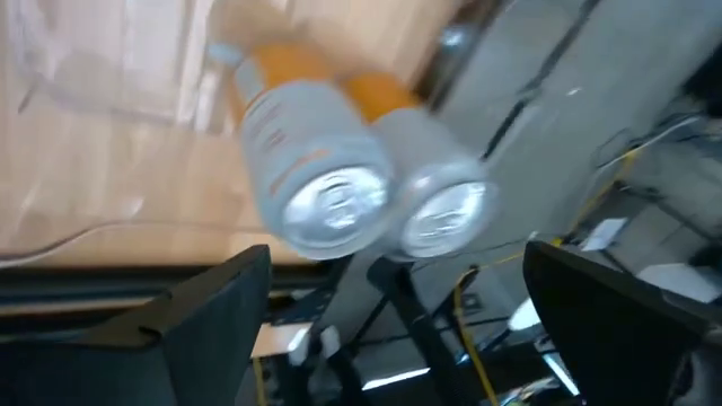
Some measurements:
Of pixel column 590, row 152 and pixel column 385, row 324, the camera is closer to pixel column 590, row 152.
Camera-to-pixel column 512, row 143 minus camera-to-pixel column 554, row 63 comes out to 0.26 meters.
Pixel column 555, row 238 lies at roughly 2.68 meters from the camera.
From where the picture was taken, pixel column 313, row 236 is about 0.17 meters away.
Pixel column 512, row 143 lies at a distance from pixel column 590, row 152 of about 0.68 meters.
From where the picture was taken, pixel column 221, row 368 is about 0.08 meters away.
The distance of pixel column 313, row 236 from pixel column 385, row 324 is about 2.43 meters.
